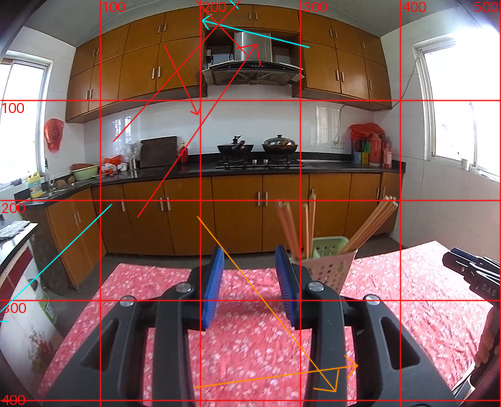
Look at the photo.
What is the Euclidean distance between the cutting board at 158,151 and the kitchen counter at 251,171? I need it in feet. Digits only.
3.4
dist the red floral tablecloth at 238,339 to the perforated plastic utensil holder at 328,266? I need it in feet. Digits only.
0.7
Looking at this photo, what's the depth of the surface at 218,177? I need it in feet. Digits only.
4.6
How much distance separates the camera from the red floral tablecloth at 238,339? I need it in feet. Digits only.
1.0
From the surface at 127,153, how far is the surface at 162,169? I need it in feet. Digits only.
1.8
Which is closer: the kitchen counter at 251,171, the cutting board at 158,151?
kitchen counter
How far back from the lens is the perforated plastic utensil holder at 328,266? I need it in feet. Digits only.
1.1
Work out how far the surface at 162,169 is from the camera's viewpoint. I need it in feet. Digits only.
5.2
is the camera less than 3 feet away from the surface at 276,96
No.
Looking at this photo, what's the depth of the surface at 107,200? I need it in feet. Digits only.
4.4
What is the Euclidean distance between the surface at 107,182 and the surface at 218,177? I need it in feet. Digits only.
3.2
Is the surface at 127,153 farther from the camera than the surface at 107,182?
Yes.
